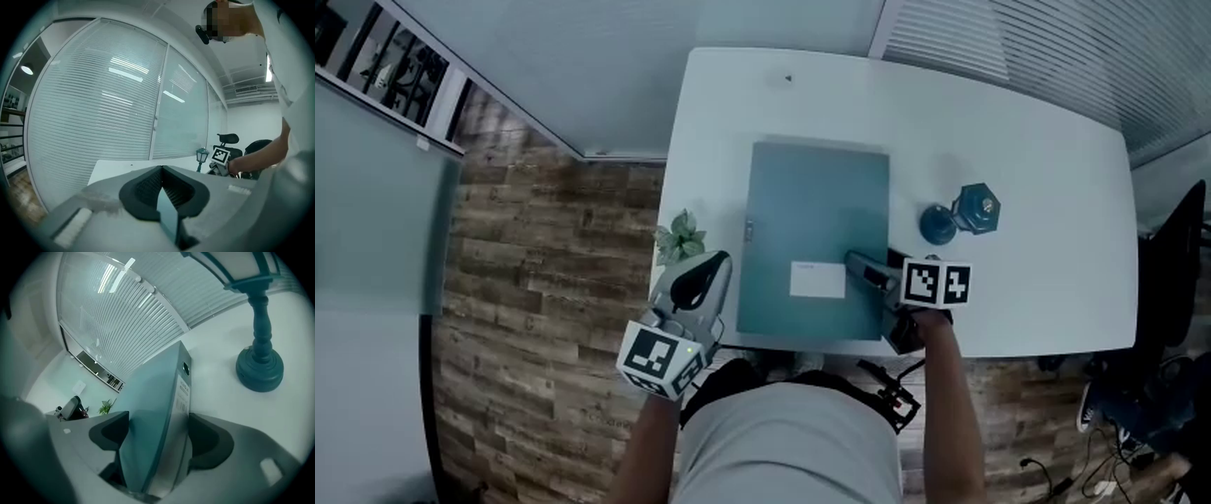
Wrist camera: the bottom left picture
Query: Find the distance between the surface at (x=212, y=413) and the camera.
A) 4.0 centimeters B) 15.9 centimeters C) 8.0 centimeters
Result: C) 8.0 centimeters
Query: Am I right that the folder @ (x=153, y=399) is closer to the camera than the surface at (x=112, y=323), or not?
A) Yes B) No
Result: A) Yes
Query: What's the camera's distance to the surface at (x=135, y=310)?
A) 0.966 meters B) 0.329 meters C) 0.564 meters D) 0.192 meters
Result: B) 0.329 meters
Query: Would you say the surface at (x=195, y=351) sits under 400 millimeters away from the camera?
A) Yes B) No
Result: A) Yes
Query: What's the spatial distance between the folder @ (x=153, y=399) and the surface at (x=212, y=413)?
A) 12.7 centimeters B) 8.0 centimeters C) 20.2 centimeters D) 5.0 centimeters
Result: B) 8.0 centimeters
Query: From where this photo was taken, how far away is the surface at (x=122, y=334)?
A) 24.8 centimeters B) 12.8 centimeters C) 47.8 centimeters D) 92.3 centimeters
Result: C) 47.8 centimeters
